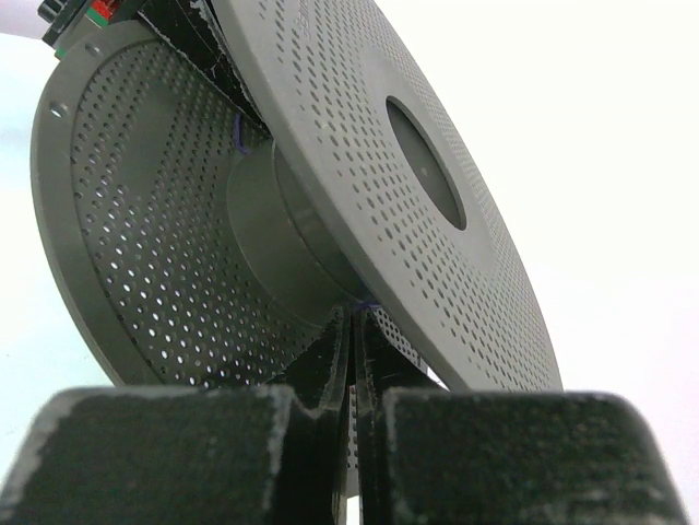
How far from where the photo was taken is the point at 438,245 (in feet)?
0.385

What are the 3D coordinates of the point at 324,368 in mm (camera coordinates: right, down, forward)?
(-6, 24, 90)

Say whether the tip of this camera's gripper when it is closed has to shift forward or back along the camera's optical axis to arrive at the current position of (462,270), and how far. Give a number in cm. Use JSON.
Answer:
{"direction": "back", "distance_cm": 2.4}

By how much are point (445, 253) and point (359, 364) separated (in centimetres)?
4.3

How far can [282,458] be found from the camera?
0.122 ft

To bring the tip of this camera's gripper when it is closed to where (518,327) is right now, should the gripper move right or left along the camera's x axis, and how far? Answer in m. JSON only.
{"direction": "right", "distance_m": 0.059}

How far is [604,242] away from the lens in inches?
17.91

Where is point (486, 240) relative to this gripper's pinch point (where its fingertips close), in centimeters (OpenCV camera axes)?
(5.6, -2.3, 2.6)

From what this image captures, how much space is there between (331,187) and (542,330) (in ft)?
0.464

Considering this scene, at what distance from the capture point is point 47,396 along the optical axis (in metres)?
0.344

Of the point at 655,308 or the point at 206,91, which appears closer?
the point at 206,91

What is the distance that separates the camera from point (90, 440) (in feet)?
0.108

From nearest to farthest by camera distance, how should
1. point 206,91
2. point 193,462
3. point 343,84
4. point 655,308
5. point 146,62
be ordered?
point 193,462 → point 343,84 → point 146,62 → point 206,91 → point 655,308

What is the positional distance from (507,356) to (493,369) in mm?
18

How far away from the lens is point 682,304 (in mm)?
430

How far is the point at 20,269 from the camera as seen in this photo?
1.281 feet

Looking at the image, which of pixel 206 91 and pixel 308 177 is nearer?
pixel 308 177

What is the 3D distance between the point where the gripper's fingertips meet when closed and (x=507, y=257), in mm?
86

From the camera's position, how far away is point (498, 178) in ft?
1.637

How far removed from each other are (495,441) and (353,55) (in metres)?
0.120

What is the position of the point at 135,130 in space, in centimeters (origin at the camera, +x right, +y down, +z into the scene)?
(-6.9, -4.0, 13.8)

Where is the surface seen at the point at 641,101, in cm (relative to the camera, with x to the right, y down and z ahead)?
(27.8, -14.7, 41.2)

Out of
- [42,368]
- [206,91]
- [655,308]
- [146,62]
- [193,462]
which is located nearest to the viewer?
[193,462]

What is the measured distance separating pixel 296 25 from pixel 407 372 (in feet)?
0.266

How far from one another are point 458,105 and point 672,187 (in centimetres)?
23.5

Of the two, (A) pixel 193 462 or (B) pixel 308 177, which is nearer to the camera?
(A) pixel 193 462

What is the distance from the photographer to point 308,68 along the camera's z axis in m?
0.093
